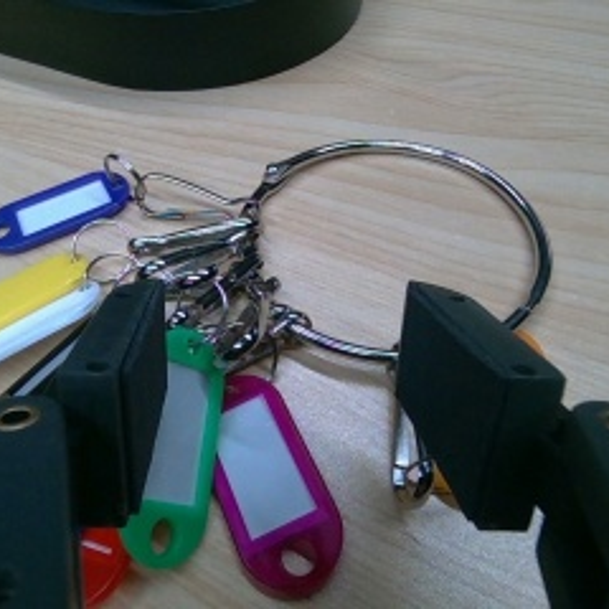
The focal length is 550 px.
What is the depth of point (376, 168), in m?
0.180
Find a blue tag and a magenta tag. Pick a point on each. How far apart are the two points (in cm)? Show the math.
Blue tag: pixel (54, 211), depth: about 17.1 cm
Magenta tag: pixel (280, 513), depth: about 11.2 cm
Offset across the image: about 9.7 cm
Depth offset = 17.1 - 11.2 = 5.9 cm
Distance = sqrt(offset across the image^2 + depth offset^2) = sqrt(9.7^2 + 5.9^2) = 11.4 cm
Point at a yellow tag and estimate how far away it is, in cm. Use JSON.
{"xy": [54, 277], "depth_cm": 14.9}
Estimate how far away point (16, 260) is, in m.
0.165
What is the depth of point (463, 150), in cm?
18.3
